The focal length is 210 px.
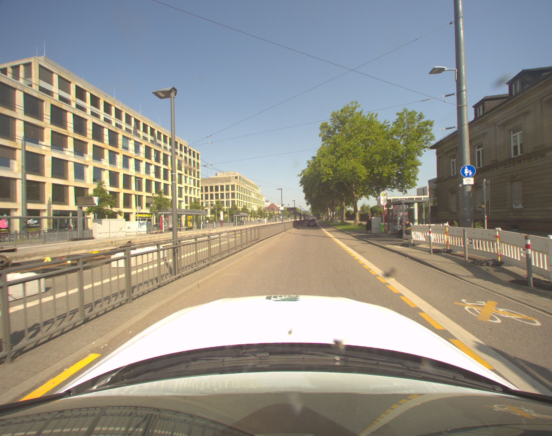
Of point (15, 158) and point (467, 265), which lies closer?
point (467, 265)

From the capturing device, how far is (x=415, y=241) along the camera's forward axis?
1049 centimetres

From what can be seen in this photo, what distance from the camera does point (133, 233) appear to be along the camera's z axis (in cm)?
2092

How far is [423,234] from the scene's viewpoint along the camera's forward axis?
9.91 meters

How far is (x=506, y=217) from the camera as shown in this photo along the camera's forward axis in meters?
16.2

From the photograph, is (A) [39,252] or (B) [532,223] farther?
(B) [532,223]

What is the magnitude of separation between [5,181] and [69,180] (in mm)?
6508

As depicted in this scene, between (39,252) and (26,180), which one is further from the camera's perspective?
(26,180)

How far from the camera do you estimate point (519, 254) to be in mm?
5428

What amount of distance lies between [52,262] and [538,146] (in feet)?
93.5

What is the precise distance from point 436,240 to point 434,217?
19250 millimetres

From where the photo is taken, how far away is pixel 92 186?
34.3 m

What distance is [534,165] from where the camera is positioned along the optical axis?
14065 millimetres

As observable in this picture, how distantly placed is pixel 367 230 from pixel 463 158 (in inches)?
482

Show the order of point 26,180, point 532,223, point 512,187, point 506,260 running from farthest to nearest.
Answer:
1. point 26,180
2. point 512,187
3. point 532,223
4. point 506,260

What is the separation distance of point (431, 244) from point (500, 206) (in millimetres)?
13323

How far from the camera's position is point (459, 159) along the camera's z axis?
21.5m

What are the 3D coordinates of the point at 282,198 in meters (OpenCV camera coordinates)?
(0.27, -1.99, 22.43)

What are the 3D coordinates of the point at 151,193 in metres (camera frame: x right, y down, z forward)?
(-29.31, -5.17, 47.08)

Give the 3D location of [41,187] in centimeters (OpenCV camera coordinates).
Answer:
(-3250, -397, 2818)

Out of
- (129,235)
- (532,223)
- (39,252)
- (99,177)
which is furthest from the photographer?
(99,177)

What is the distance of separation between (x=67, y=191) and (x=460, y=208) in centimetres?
5159

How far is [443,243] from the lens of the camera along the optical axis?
875 cm
